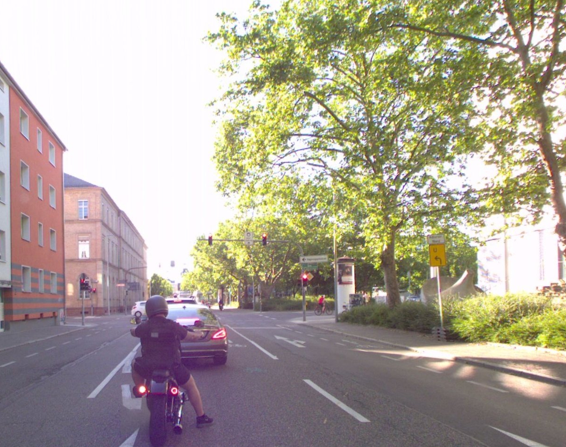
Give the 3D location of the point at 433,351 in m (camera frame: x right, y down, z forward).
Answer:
(3.97, 3.55, 13.45)

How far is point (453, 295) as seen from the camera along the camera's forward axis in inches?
747

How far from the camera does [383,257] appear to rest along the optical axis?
22540 millimetres

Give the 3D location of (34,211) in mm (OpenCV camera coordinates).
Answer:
(-13962, -855, 23627)

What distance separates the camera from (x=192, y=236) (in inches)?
2938

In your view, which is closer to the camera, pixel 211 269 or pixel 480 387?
pixel 480 387

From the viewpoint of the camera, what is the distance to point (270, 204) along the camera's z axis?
2889 cm

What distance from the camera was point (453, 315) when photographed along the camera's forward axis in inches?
648

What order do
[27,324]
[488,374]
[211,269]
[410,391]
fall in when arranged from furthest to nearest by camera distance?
[211,269]
[27,324]
[488,374]
[410,391]

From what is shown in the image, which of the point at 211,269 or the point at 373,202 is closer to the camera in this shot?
the point at 373,202

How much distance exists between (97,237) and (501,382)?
143 ft

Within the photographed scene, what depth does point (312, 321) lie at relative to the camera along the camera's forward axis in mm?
30178

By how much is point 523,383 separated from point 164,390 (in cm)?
734

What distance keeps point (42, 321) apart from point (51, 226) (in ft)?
20.2

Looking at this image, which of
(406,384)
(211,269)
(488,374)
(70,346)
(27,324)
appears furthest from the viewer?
(211,269)

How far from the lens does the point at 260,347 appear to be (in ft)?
45.7

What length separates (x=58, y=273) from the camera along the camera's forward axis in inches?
1083

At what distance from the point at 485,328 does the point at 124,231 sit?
181 ft

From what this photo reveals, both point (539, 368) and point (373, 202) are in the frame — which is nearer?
point (539, 368)

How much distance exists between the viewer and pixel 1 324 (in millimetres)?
18897

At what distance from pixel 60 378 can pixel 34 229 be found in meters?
18.2

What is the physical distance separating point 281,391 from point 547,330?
27.0 feet

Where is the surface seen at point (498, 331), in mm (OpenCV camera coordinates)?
(5791, 3099, 14081)
